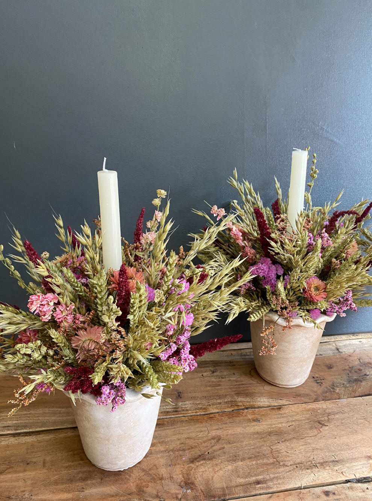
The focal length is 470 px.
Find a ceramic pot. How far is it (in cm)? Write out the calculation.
Location: (117, 428)
Edge pixels: (82, 442), (158, 412)
Apparent span = sqrt((158 - 82)**2 + (442 - 412)**2) = 82 px
Real span ~ 9.8 cm
Distance from the camera = focal length * real span / apparent span = 470 * 9.8 / 82 = 56.2 cm
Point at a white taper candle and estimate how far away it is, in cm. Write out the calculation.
Location: (109, 218)
Edge pixels: (105, 158), (114, 269)
Apparent span = sqrt((114 - 105)**2 + (269 - 158)**2) = 111 px
Real span ~ 12.3 cm
Distance from the camera = focal length * real span / apparent span = 470 * 12.3 / 111 = 52.1 cm
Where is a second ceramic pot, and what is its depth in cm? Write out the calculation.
Location: (287, 349)
Edge pixels: (263, 378), (320, 315)
Apparent span = sqrt((320 - 263)**2 + (378 - 315)**2) = 85 px
Real span ~ 13.0 cm
Distance from the camera = focal length * real span / apparent span = 470 * 13.0 / 85 = 71.9 cm
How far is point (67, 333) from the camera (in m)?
0.52
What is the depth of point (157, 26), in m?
0.70
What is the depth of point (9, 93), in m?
0.69
